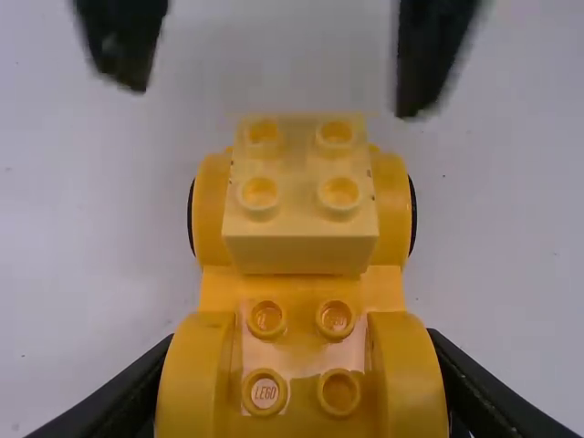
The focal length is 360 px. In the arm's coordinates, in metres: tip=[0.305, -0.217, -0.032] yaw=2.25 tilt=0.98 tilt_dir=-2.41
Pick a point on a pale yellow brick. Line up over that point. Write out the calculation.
Pale yellow brick: pixel (300, 247)
Spot straight below the gripper: (301, 351)
Gap right in the image ~ 0.002 m
Gap up in the image ~ 0.015 m
Image right, in the arm's axes = (cos(yaw), sin(yaw)) = (cos(2.25), sin(2.25)) = (-0.628, 0.778)
Image up, in the arm's axes = (-sin(yaw), cos(yaw)) = (-0.778, -0.628)
Move = gap right * image right + gap up * image up = 0.002 * (-0.628, 0.778) + 0.015 * (-0.778, -0.628) = (-0.013, -0.008) m
Target = tip + move = (0.305, -0.217) + (-0.013, -0.008) = (0.292, -0.225) m
Length of the move = sqrt((-0.013)**2 + (-0.008)**2) = 0.015 m
Lined up before moving (within 0.02 m)? 0.015 < 0.02, so yes
